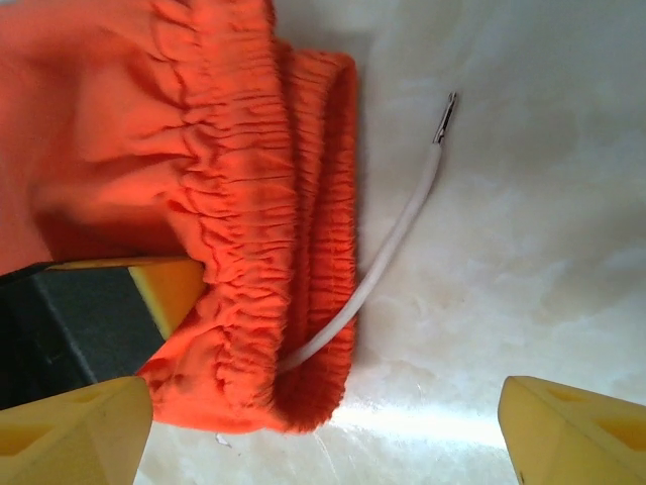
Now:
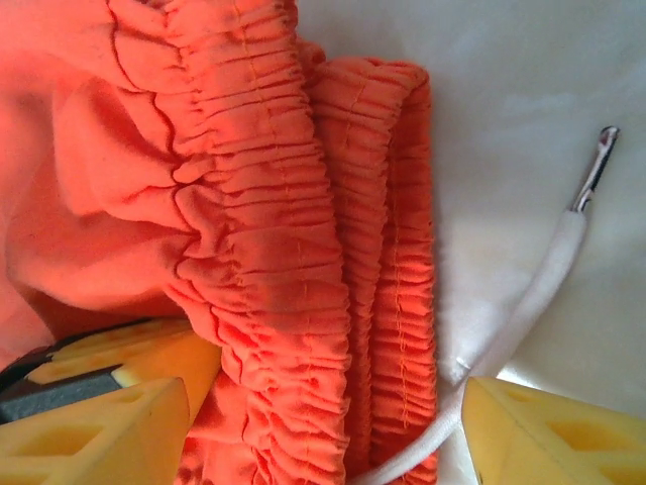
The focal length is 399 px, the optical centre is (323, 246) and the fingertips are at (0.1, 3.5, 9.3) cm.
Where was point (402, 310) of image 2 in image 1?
[333, 221]
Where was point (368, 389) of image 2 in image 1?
[307, 282]
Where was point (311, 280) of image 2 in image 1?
[273, 187]
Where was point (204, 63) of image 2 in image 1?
[213, 42]
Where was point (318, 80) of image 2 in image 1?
[286, 60]
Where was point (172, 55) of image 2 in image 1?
[192, 36]
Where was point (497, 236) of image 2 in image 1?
[394, 169]
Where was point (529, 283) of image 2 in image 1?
[412, 198]
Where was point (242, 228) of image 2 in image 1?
[229, 151]
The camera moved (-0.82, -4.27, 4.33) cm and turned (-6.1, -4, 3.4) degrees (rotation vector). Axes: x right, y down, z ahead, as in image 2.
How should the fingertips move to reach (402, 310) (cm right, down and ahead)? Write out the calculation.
Match in image 1: (333, 221)
Lens distortion: small
Corrected for the turn = (333, 221) rotated by (6.1, 4, -3.4) degrees = (358, 176)
Shift in y = 176 - 310 = -134 px
Pixels from centre = 176 - 246 = -70 px
Depth = (focal length · move down - pixels from centre · move ahead) / shift = (399 · (-4.27) - (-70) · 4.33) / (-134) = (-1703.73 - (-303.1)) / (-134) = -1400.63 / (-134) = 10.5 cm
Right of the camera = (x - centre x) · depth / focal length = (402 - 323) · 10.5 / 399 = 2.1 cm
Down from the camera = (y - centre y) · depth / focal length = (310 - 246) · 10.5 / 399 = 1.7 cm
Offset = (right, down, depth) - fingertips = (2.1, 1.7, 10.5) - (0.1, 3.5, 9.3) = (2.0, -1.8, 1.2) cm
Between the fingers? no
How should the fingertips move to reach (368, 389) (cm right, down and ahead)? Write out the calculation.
Match in image 1: (307, 282)
Lens distortion: small
Corrected for the turn = (307, 282) rotated by (6.1, 4, -3.4) degrees = (336, 239)
Shift in y = 239 - 389 = -150 px
Pixels from centre = 239 - 246 = -7 px
Depth = (focal length · move down - pixels from centre · move ahead) / shift = (399 · (-4.27) - (-7) · 4.33) / (-150) = (-1703.73 - (-30.31)) / (-150) = -1673.42 / (-150) = 11.2 cm
Right of the camera = (x - centre x) · depth / focal length = (368 - 323) · 11.2 / 399 = 1.3 cm
Down from the camera = (y - centre y) · depth / focal length = (389 - 246) · 11.2 / 399 = 4.0 cm
Offset = (right, down, depth) - fingertips = (1.3, 4.0, 11.2) - (0.1, 3.5, 9.3) = (1.2, 0.5, 1.9) cm
Between the fingers? maybe
